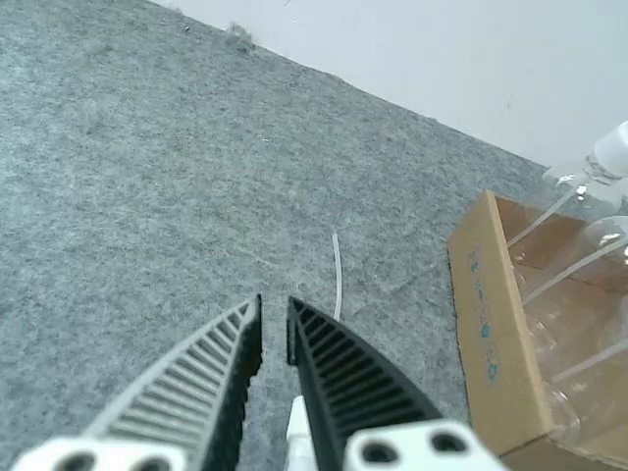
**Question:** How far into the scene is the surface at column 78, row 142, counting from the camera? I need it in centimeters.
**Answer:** About 29.5cm.

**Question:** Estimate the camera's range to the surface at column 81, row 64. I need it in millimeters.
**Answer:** 347mm.

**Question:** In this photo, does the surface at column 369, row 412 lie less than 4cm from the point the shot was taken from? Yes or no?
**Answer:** No

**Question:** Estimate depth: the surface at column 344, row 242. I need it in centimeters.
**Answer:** Looks like 31.5cm.

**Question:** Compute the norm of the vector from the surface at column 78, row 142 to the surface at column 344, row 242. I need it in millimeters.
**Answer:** Roughly 192mm in a straight line.

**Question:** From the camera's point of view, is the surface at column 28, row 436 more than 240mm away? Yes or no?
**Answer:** No

